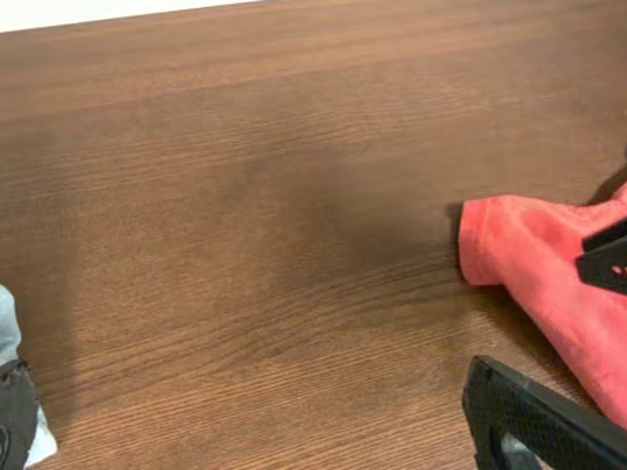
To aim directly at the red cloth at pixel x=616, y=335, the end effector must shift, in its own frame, down.
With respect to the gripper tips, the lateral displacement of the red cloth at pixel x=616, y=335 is 9.3 in right.
